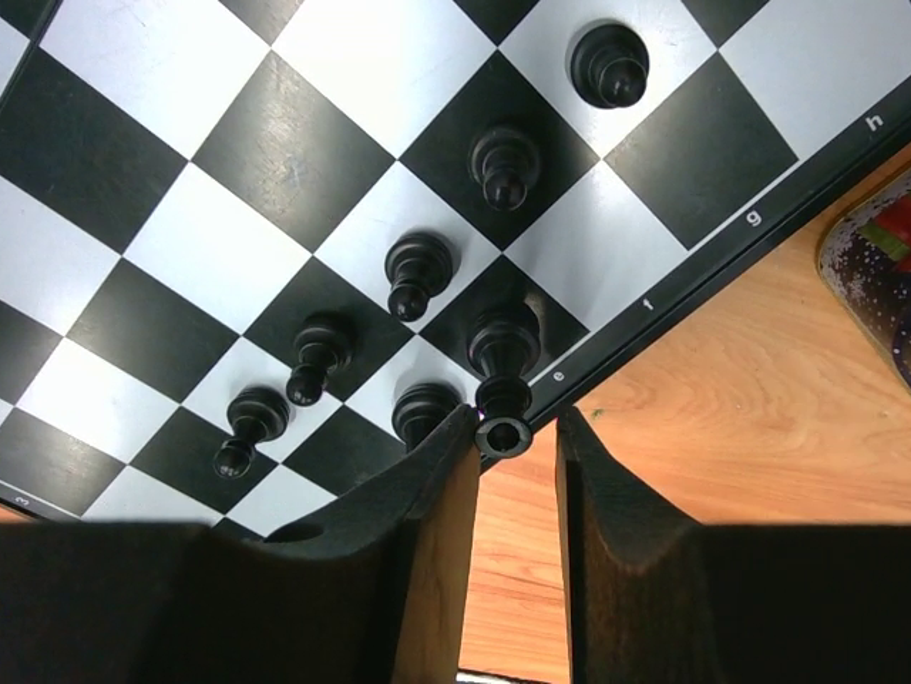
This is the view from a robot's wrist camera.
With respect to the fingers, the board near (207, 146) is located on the left.
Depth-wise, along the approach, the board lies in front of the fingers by 0.033 m.
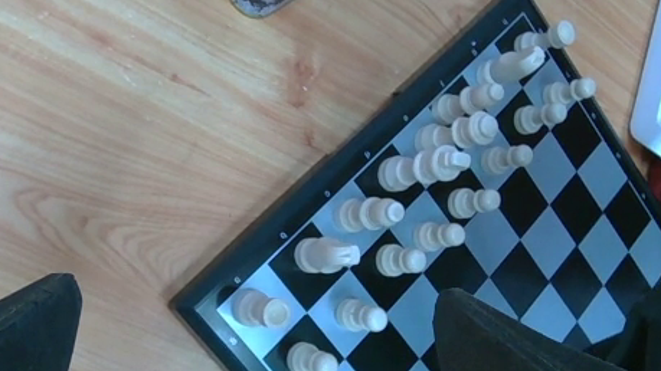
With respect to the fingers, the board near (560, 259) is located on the right.
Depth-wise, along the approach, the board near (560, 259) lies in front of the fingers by 0.138 m.
